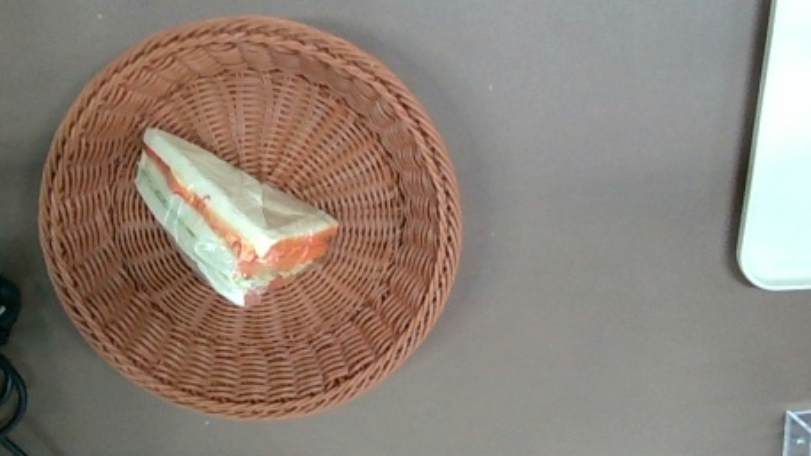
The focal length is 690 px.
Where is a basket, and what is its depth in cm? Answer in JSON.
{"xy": [377, 94], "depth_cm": 45.7}
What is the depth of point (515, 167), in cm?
52.5
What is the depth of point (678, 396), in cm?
58.2
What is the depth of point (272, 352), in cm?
54.3
